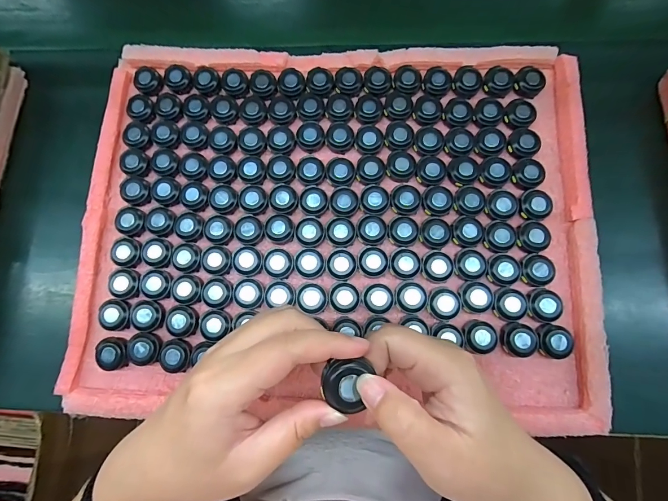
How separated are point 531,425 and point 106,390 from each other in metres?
0.384

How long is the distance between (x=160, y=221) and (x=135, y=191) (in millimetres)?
43

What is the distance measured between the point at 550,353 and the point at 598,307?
0.060 m

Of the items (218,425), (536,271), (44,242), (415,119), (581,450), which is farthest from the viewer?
(581,450)

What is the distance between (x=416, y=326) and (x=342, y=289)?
75 mm

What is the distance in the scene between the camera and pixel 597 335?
0.294 m

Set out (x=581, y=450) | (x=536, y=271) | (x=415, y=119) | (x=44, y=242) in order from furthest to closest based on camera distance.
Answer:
(x=581, y=450)
(x=44, y=242)
(x=415, y=119)
(x=536, y=271)

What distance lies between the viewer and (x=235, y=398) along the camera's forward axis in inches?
5.96

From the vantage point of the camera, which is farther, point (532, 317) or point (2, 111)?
point (2, 111)

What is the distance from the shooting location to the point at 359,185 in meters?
0.345

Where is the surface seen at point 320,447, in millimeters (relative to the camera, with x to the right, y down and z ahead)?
(-13, 190, 324)

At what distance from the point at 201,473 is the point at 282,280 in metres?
0.183

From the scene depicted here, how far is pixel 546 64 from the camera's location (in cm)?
35.3

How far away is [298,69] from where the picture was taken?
366mm

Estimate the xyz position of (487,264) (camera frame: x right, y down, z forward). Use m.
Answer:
(0.144, 0.013, 0.315)

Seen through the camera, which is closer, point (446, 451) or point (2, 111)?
point (446, 451)

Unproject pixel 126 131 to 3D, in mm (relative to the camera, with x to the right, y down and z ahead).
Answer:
(-220, -126, 355)

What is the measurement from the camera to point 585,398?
291 mm

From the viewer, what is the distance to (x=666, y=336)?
1.053ft

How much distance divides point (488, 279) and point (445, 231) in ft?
0.199

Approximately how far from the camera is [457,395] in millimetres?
163

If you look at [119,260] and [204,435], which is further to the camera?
[119,260]

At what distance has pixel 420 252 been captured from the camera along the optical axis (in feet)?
1.076
